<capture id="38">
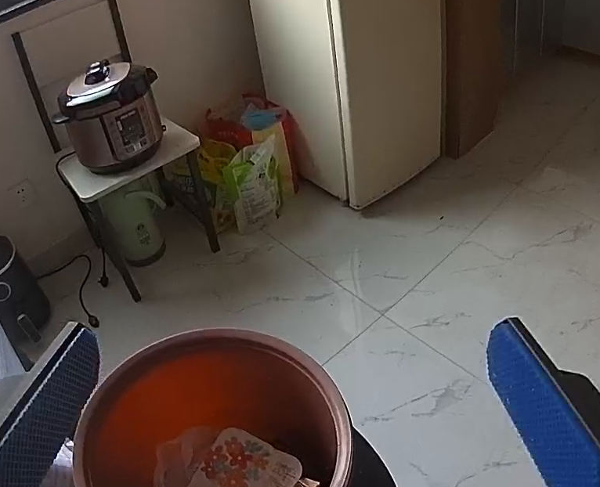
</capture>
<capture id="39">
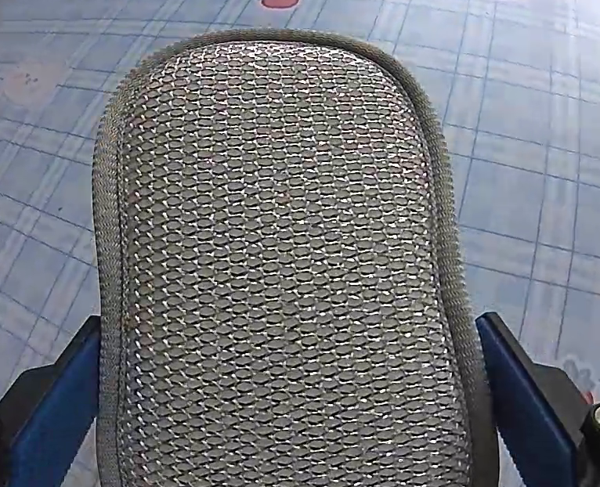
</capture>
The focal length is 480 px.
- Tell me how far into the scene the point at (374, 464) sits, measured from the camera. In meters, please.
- around 0.09 m
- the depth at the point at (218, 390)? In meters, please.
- around 0.09 m
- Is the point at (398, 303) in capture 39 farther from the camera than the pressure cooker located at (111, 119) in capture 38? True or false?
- false
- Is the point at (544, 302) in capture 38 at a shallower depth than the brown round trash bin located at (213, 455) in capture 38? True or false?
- false
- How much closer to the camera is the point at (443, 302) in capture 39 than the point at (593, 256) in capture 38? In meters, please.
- 1.26 m
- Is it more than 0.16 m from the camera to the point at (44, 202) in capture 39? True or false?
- true
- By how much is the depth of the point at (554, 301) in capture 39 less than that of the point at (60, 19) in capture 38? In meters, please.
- 1.08 m
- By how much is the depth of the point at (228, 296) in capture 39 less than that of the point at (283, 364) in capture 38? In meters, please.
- 0.37 m
